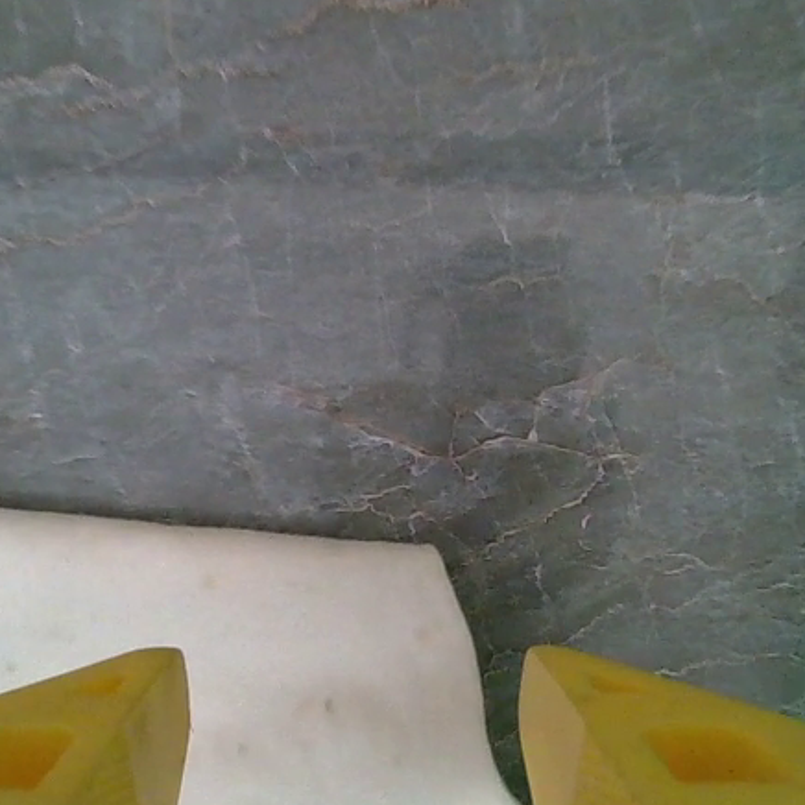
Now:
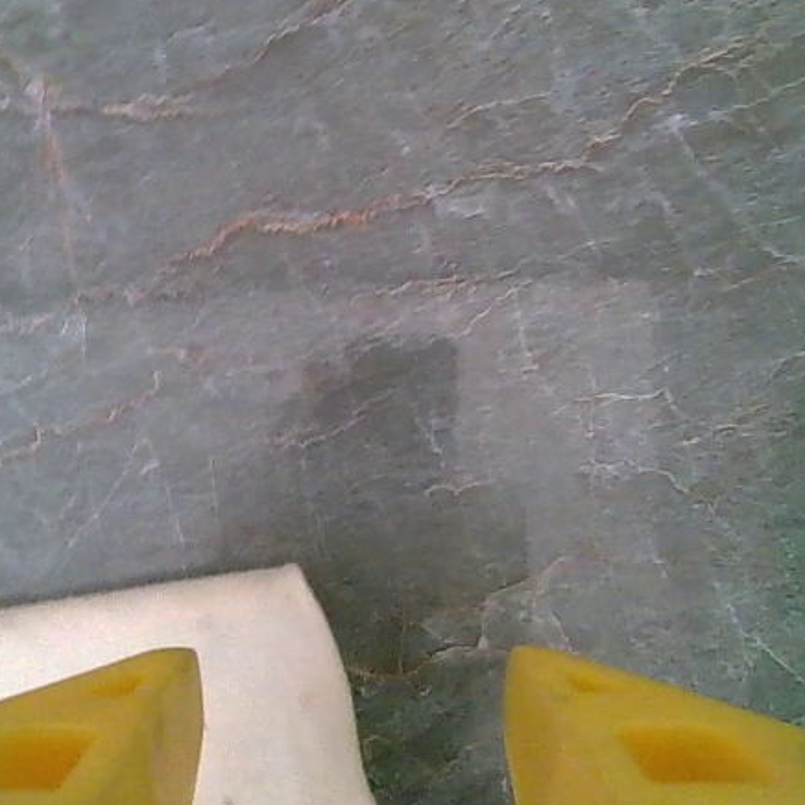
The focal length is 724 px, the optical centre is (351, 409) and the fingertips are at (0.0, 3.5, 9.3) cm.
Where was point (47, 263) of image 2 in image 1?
[147, 36]
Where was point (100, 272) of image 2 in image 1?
[196, 47]
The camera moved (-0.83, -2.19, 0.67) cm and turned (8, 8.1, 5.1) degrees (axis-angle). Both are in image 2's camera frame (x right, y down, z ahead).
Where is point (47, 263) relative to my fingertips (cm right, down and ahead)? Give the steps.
Match in image 1: (147, 36)
Lens distortion: small
Corrected for the turn = (147, 36) rotated by (-8, -8.1, -5.1) degrees = (19, 164)
Shift in y = 164 − 263 = -99 px
Pixels from centre = 164 − 409 = -245 px
Depth = (focal length × move down − pixels from centre × move ahead) ÷ shift = (724 × (-2.19) − (-245) × 0.67) ÷ (-99) = (-1585.56 − (-164.15)) ÷ (-99) = -1421.41 ÷ (-99) = 14.4 cm
Right of the camera = (x − centre x) × depth ÷ focal length = (47 − 351) × 14.4 ÷ 724 = -6.0 cm
Down from the camera = (y − centre y) × depth ÷ focal length = (263 − 409) × 14.4 ÷ 724 = -2.9 cm
Offset = (right, down, depth) − fingertips = (-6.0, -2.9, 14.4) − (0.0, 3.5, 9.3) = (-6.0, -6.4, 5.1) cm
If I closed now, would that point be between the fingertips? no
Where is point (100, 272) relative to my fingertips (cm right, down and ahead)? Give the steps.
Match in image 1: (196, 47)
Lens distortion: small
Corrected for the turn = (196, 47) rotated by (-8, -8.1, -5.1) degrees = (70, 173)
Shift in y = 173 − 272 = -99 px
Pixels from centre = 173 − 409 = -236 px
Depth = (focal length × move down − pixels from centre × move ahead) ÷ shift = (724 × (-2.19) − (-236) × 0.67) ÷ (-99) = (-1585.56 − (-158.12)) ÷ (-99) = -1427.44 ÷ (-99) = 14.4 cm
Right of the camera = (x − centre x) × depth ÷ focal length = (100 − 351) × 14.4 ÷ 724 = -5.0 cm
Down from the camera = (y − centre y) × depth ÷ focal length = (272 − 409) × 14.4 ÷ 724 = -2.7 cm
Offset = (right, down, depth) − fingertips = (-5.0, -2.7, 14.4) − (0.0, 3.5, 9.3) = (-5.0, -6.2, 5.1) cm
If I closed now, would that point be between the fingertips? no
